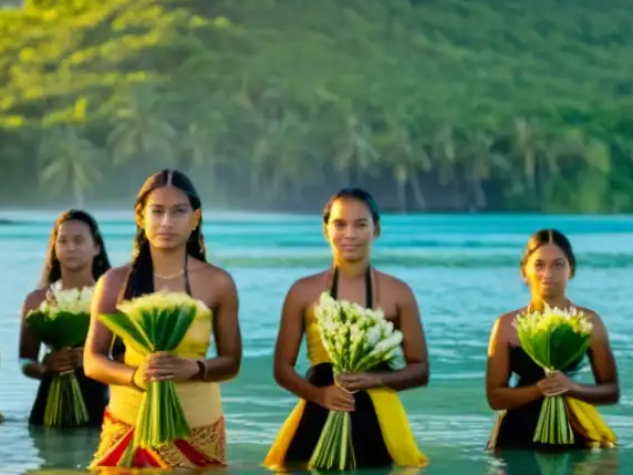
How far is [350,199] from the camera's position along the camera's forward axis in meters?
10.2

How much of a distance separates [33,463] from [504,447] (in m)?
2.99

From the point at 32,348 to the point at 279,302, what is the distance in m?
20.9

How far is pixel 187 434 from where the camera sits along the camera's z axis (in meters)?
10.1

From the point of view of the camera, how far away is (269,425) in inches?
618

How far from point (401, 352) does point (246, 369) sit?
11360mm

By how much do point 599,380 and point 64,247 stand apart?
4.00 m

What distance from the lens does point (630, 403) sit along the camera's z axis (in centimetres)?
1719

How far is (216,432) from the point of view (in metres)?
10.3

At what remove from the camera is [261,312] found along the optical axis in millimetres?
31685

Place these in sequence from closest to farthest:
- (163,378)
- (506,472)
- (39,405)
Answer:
(163,378) → (506,472) → (39,405)

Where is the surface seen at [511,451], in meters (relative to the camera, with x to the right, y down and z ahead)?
(1.24, 1.35, 12.08)

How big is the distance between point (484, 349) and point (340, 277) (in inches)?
551

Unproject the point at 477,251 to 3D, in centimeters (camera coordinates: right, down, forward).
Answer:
(523, 47, 6183)

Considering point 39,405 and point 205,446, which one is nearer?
point 205,446

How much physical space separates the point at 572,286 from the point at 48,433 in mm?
26123

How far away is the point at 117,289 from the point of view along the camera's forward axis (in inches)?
391

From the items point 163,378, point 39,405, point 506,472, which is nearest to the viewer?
point 163,378

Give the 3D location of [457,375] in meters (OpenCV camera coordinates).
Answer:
(1.50, 1.47, 20.20)

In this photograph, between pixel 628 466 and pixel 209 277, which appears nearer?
pixel 209 277

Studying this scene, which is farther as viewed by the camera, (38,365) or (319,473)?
(38,365)

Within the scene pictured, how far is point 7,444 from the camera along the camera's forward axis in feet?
43.1

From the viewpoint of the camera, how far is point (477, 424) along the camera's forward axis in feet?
50.5
